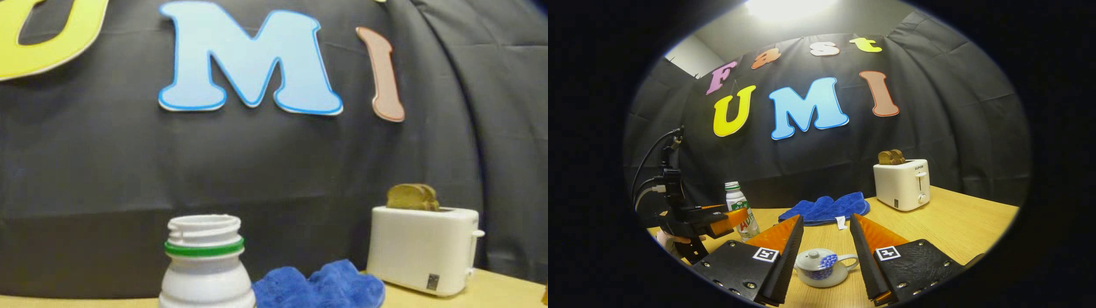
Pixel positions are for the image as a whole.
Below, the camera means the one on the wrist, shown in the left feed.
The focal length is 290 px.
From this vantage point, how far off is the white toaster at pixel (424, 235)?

44.4cm

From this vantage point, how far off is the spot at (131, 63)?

44.4cm

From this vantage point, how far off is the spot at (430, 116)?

73.9cm

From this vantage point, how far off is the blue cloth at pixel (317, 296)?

38.0cm

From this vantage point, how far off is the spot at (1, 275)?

27.4cm

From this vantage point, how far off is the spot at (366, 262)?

56.3cm

